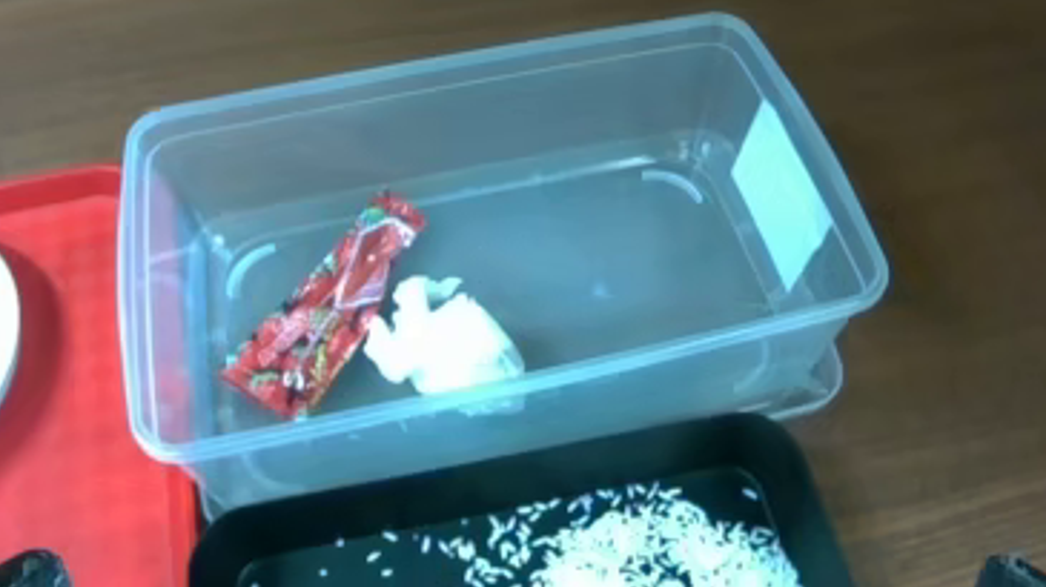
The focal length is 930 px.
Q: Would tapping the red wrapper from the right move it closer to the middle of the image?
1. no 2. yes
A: 1
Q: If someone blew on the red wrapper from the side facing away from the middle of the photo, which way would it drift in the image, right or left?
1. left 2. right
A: 2
